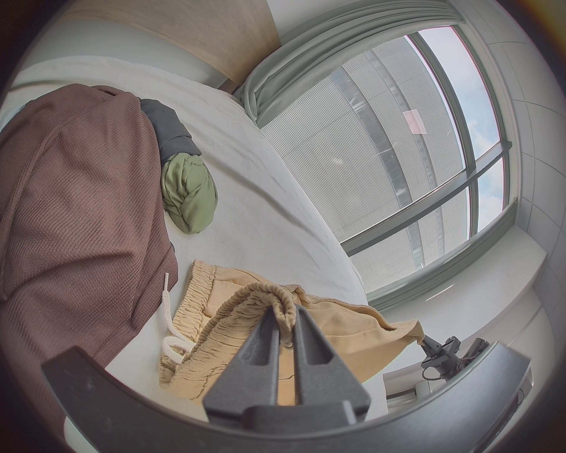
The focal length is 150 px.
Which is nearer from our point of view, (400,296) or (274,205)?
(274,205)

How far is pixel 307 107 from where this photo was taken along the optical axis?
0.930 m

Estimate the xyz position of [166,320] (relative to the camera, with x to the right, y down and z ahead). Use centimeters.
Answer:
(-12.4, 10.0, 12.1)

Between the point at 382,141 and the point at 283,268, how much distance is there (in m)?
1.264

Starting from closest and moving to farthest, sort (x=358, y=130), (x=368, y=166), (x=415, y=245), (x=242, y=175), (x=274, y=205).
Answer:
(x=242, y=175), (x=274, y=205), (x=358, y=130), (x=368, y=166), (x=415, y=245)

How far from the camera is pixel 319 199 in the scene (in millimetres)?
1268

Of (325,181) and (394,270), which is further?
(394,270)

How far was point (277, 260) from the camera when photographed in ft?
1.163

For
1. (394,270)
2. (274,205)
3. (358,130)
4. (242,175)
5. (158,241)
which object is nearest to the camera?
(158,241)

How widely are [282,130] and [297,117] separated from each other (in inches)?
5.70

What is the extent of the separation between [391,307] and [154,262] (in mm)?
2237

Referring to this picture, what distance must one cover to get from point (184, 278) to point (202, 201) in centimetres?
10.8

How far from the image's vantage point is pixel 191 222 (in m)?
0.193

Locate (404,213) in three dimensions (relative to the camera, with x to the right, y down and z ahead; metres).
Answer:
(1.123, -0.117, 1.182)

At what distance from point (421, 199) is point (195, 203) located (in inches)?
68.11

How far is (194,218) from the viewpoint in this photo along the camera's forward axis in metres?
0.195

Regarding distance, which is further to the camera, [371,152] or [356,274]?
[356,274]

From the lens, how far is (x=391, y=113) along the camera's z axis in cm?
85.2

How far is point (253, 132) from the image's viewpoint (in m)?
0.765

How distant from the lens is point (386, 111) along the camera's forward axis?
33.52 inches

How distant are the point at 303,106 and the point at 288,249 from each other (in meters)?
1.075

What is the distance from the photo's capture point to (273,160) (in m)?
0.787

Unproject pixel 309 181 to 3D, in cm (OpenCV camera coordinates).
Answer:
(21.9, -36.6, 120.0)
